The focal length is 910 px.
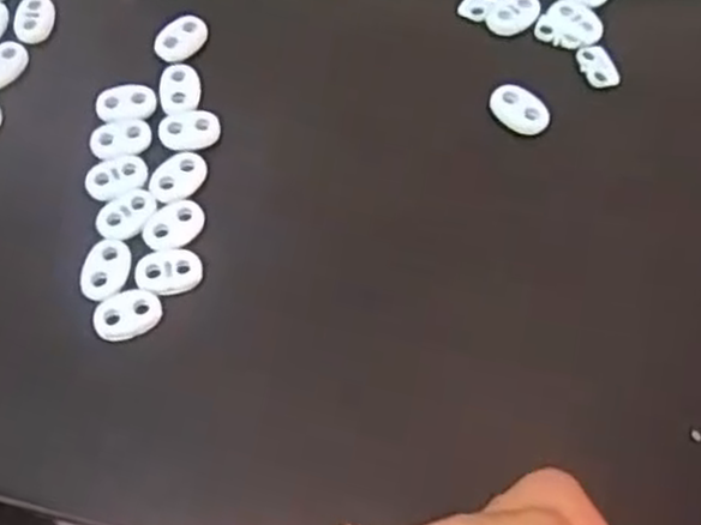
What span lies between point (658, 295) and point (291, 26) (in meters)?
0.168

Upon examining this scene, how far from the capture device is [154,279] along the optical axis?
304 millimetres

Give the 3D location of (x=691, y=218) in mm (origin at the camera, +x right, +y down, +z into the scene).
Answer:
(118, -16, 334)

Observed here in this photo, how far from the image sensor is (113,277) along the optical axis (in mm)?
304

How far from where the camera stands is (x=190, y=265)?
308mm

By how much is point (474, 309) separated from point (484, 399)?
3.2 cm

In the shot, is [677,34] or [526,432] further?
[677,34]

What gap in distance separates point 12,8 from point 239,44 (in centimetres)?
9.4

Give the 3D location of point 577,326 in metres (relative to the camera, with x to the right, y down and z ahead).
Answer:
(0.080, 0.022, 0.336)

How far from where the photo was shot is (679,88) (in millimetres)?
354

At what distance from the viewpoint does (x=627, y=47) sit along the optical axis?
0.361 metres

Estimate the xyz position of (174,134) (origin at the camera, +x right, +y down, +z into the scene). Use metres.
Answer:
(-0.065, -0.047, 0.328)

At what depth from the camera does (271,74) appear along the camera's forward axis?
34.6cm

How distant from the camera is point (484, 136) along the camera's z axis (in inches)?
13.56

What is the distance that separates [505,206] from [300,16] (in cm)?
11.0

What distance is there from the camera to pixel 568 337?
0.336 meters

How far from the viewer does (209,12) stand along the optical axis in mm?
354

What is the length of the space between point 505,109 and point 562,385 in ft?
0.333

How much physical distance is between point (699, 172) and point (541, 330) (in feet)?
0.259
